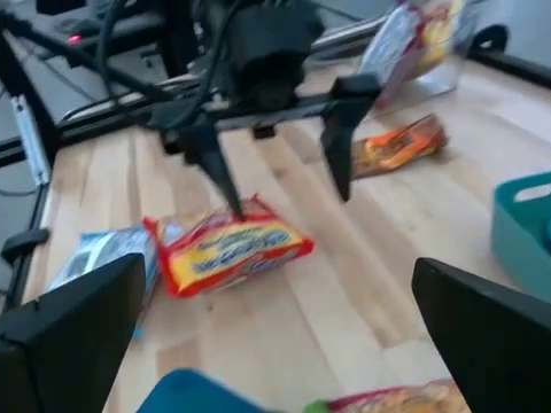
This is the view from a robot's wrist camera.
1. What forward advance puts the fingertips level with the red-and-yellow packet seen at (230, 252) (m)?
0.204
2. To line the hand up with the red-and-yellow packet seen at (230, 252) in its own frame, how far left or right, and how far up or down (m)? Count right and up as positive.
-0.026, -0.101
